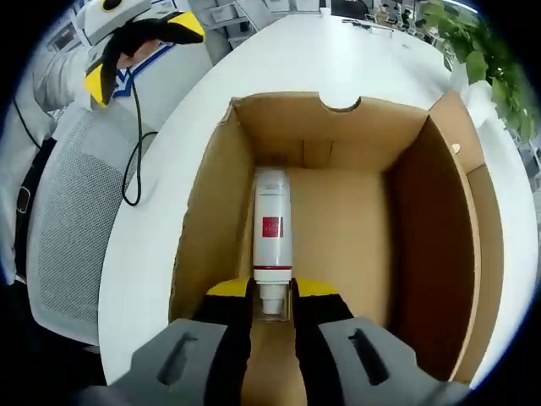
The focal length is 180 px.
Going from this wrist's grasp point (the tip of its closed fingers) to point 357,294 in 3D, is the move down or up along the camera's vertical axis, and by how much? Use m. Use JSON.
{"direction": "down", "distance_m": 0.024}

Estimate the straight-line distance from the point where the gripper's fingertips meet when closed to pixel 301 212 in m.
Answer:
0.056

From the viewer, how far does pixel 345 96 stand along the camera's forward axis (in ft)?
0.740

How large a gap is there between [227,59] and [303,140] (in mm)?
423

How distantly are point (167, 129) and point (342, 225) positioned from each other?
0.997ft

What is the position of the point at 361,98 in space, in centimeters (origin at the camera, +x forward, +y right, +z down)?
(9.3, 5.9, -6.7)

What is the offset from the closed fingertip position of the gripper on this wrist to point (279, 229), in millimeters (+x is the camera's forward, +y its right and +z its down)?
(1, -6, -34)

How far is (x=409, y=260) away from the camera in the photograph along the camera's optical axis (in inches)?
4.27

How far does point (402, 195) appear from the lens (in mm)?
131

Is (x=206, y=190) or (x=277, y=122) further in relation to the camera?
(x=277, y=122)

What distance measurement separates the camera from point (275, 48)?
0.352 m

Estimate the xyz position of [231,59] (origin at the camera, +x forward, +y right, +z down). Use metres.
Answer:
(0.355, -0.107, -0.372)

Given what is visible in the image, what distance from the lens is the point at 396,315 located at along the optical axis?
4.03 inches

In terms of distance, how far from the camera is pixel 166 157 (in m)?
0.226

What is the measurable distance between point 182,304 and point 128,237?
7.45 inches

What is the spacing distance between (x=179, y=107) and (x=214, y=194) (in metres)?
0.292

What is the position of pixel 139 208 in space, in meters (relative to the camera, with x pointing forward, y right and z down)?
(0.197, -0.181, 0.012)

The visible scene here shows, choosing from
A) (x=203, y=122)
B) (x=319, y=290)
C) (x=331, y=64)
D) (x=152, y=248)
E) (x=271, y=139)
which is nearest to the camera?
(x=319, y=290)

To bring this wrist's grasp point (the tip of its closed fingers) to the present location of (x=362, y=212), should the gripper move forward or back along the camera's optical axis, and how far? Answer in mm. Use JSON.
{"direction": "forward", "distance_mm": 21}

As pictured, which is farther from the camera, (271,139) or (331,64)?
(331,64)

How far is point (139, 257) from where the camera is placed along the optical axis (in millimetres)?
167

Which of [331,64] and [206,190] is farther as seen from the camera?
[331,64]

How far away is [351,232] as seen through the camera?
14.4 cm

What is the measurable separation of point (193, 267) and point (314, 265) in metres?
0.097

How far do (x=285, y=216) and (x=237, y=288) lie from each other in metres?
0.063

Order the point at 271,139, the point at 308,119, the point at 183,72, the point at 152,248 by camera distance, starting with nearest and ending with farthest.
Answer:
the point at 308,119
the point at 271,139
the point at 152,248
the point at 183,72

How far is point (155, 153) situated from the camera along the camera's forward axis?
235mm
